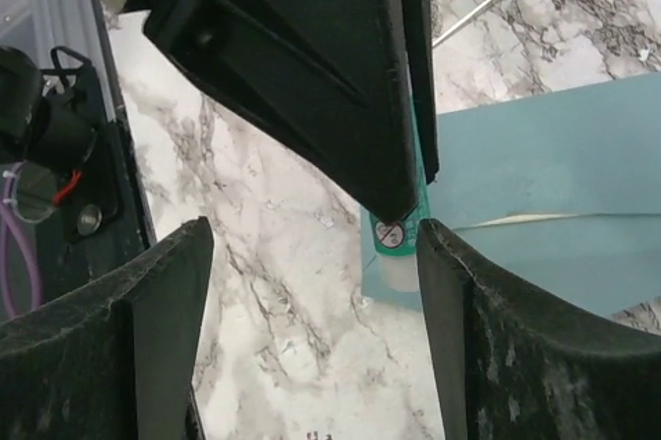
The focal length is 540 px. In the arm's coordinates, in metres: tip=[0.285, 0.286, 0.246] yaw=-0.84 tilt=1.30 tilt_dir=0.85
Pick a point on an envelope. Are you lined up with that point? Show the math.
Envelope: at (578, 172)
Where the gripper would land if it went straight down: (473, 320)
Gap right in the picture ≈ 0.077 m
Gap up in the picture ≈ 0.086 m
Picture right, in the arm's axes = (cos(yaw), sin(yaw)) = (cos(-0.84), sin(-0.84)) = (0.667, -0.745)
Picture up, in the arm's axes = (-sin(yaw), cos(yaw)) = (0.745, 0.667)
Move = gap right × picture right + gap up × picture up = 0.077 × (0.667, -0.745) + 0.086 × (0.745, 0.667) = (0.115, 0.000) m
Goal = tip + move = (0.285, 0.286) + (0.115, 0.000) = (0.400, 0.286) m
Length of the move = √(0.115² + 0.000²) = 0.115 m
Lined up (within 0.02 m)? 0.115 ≥ 0.02, so no
